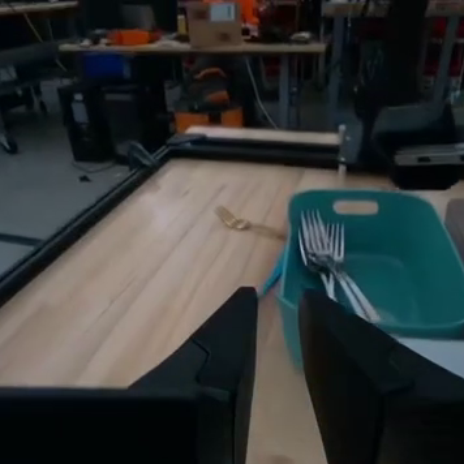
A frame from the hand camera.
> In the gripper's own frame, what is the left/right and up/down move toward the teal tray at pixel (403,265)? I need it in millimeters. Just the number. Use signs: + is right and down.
(+162, +130)
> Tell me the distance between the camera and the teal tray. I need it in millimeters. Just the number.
463
